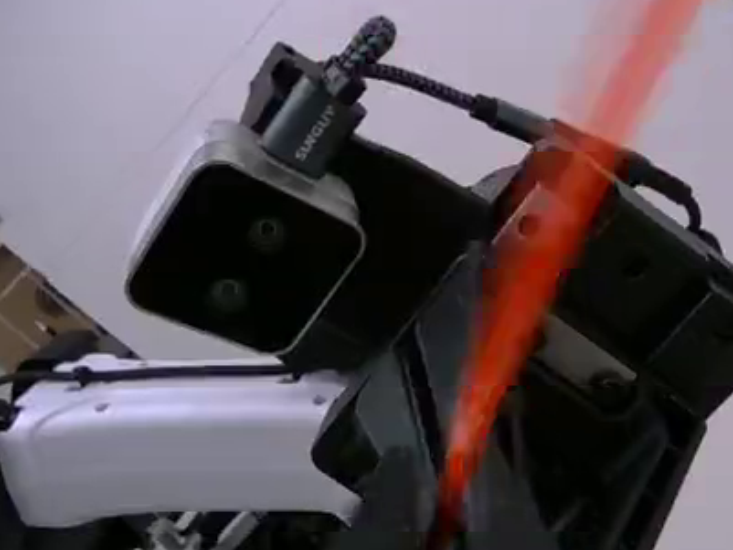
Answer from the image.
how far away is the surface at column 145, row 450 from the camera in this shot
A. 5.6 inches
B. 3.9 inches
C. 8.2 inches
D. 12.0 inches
D
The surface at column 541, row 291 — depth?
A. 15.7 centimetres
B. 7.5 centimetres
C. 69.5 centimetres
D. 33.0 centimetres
A
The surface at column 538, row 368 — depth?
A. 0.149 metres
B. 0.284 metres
A
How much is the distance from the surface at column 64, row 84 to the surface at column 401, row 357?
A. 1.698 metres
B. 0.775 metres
B
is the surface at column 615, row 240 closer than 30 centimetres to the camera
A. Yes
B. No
A
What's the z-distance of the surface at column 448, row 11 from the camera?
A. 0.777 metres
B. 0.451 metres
A
